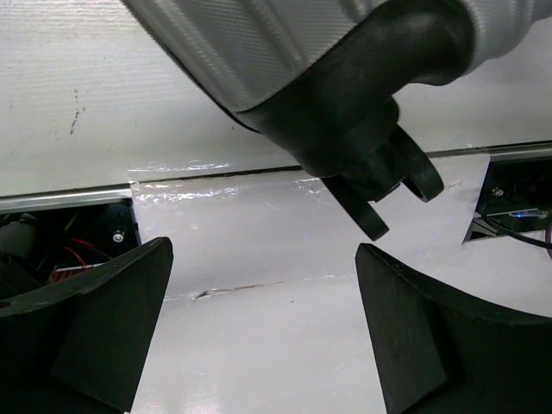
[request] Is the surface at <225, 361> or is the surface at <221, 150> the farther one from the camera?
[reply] The surface at <225, 361> sits farther back.
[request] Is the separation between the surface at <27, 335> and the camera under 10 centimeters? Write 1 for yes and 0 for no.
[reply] 1
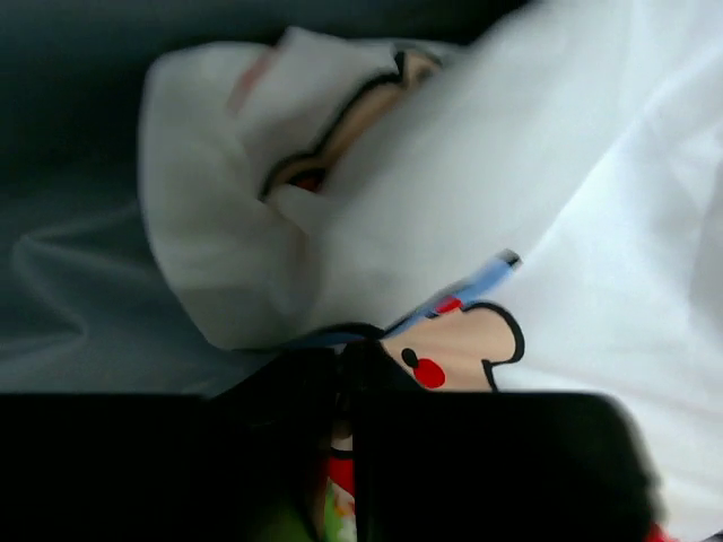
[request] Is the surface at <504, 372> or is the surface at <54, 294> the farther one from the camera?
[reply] The surface at <504, 372> sits farther back.
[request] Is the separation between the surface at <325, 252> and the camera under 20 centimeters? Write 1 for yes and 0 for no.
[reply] 1
